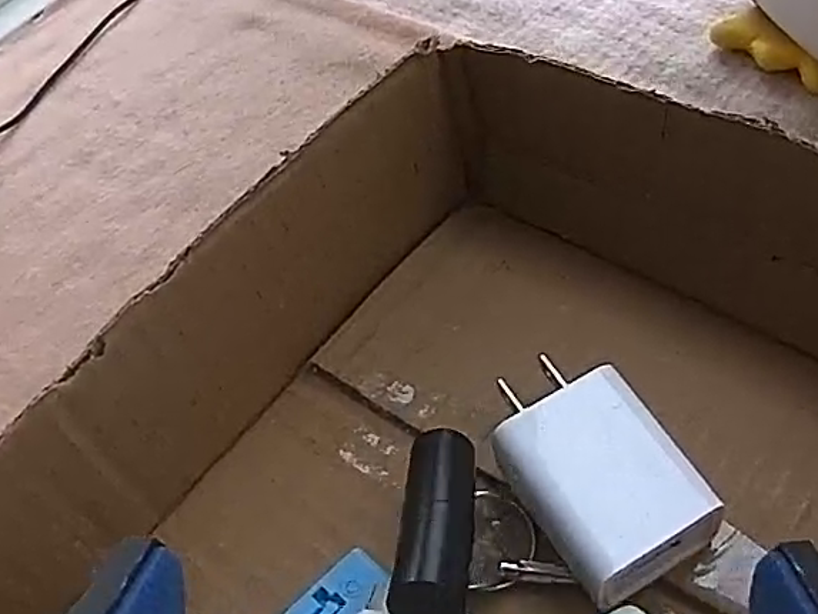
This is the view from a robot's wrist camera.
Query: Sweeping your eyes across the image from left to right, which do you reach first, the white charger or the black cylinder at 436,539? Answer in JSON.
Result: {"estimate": "the black cylinder"}
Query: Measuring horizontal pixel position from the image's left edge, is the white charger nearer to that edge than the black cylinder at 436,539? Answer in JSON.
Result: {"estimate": "no"}
